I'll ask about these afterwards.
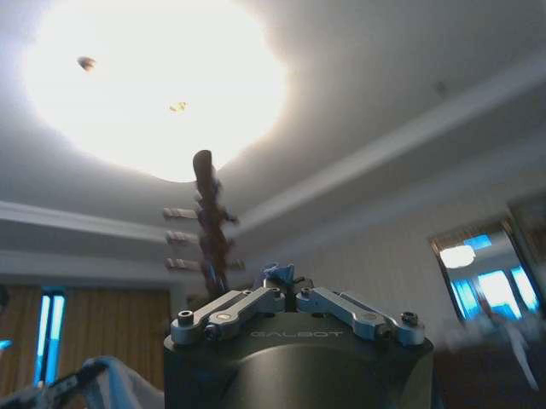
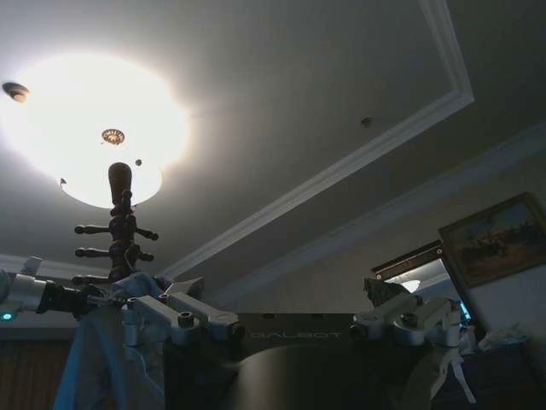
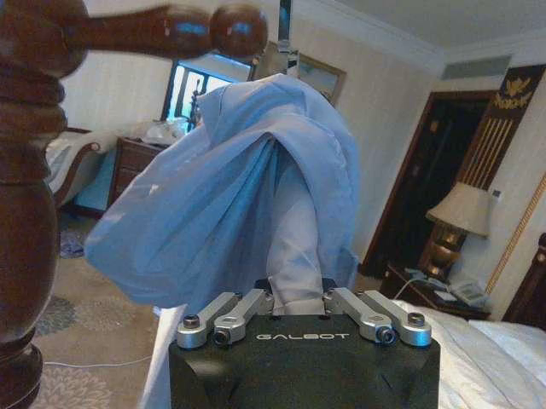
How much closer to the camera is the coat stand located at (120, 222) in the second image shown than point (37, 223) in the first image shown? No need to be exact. 2.0m
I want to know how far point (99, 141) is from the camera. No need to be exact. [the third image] 2.3m
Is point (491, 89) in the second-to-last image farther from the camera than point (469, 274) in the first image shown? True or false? false
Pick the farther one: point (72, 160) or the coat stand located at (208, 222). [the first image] point (72, 160)
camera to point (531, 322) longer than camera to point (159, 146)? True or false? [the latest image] false
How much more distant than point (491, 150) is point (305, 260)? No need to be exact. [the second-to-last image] 1.0m
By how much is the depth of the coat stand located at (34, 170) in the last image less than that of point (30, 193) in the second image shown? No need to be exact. 2.2m
